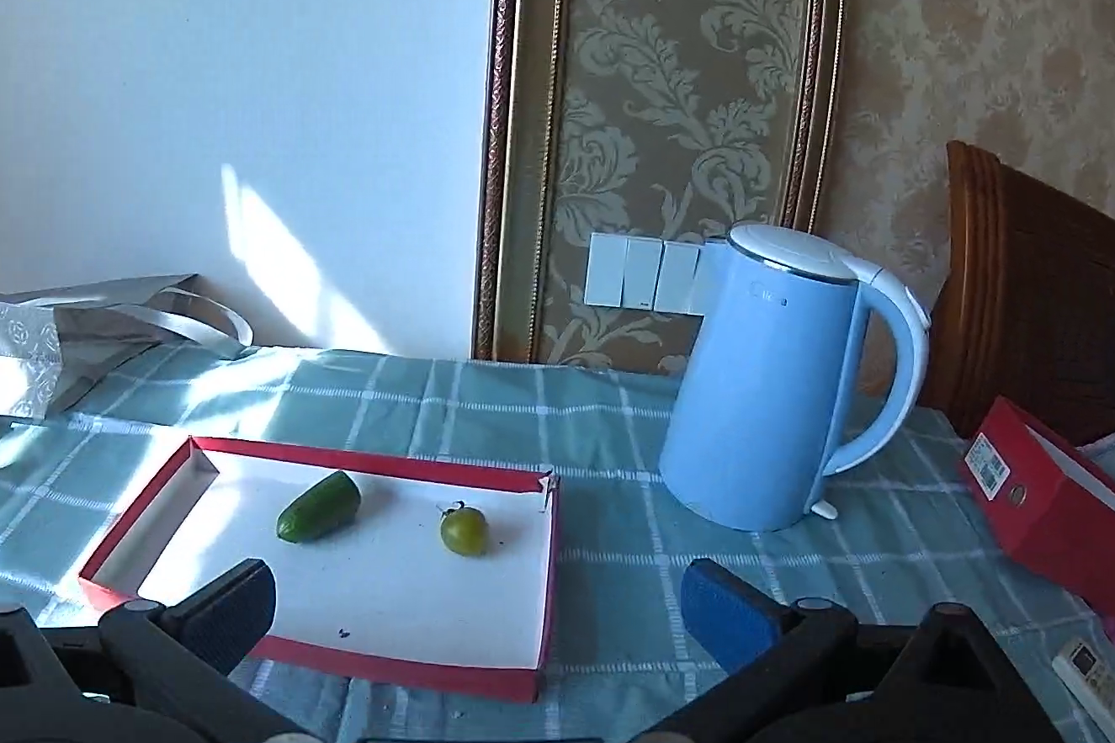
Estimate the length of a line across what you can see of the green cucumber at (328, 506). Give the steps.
Actual size ≈ 7.1 cm
Endpoints: (278, 535), (360, 488)
Size in pixels = sqrt((360 - 278)^2 + (535 - 488)^2) = 95 px
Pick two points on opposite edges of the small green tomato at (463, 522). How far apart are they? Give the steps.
Actual size ≈ 3.9 cm
Endpoints: (463, 502), (463, 556)
Size in pixels = 556 - 502 = 54 px
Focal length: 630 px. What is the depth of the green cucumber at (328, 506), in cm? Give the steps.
Depth = focal length * actual size / size in pixels = 630 * 7.1 / 95 = 47.1 cm
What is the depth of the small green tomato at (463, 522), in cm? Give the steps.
Depth = focal length * actual size / size in pixels = 630 * 3.9 / 54 = 45.5 cm
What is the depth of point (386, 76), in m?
0.69
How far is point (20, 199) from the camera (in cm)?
77.8
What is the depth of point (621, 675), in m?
0.37
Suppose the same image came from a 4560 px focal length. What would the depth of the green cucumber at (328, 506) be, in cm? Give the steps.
Depth = focal length * actual size / size in pixels = 4560 * 7.1 / 95 = 340.8 cm
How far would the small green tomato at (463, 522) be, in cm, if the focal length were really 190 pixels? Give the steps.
Depth = focal length * actual size / size in pixels = 190 * 3.9 / 54 = 13.7 cm
